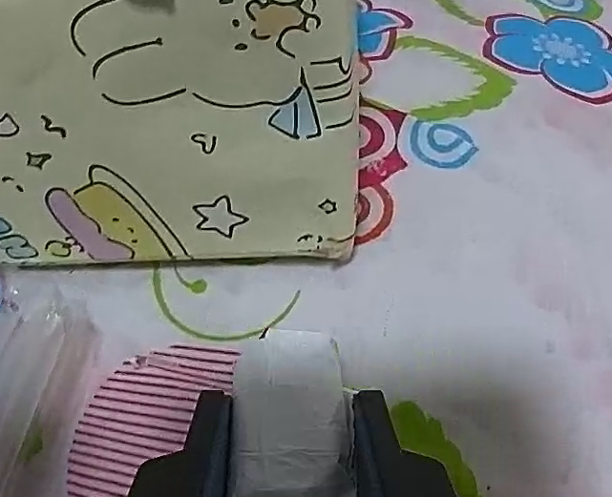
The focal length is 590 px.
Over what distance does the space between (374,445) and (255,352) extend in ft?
0.112

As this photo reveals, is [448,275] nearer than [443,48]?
Yes

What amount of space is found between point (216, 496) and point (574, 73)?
0.227 m

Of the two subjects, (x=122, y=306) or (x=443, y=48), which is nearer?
(x=122, y=306)

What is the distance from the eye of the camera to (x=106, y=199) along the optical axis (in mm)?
146

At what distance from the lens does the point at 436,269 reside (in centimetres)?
16.4

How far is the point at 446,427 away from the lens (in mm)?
131

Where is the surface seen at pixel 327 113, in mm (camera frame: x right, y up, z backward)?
(5, 30, -128)

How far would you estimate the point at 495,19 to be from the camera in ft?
0.885

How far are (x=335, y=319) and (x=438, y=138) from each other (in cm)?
8.5

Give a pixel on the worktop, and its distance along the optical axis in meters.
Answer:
(580, 229), 0.170 meters

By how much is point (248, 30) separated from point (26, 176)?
0.238 feet

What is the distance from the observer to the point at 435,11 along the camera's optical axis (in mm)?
277

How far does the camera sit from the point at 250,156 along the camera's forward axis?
13.6cm

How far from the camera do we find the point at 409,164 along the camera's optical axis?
7.71 inches

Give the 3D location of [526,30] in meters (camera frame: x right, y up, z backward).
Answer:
(0.109, 0.108, -0.262)

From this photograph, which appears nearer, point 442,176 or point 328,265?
point 328,265

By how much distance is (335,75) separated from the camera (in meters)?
0.122
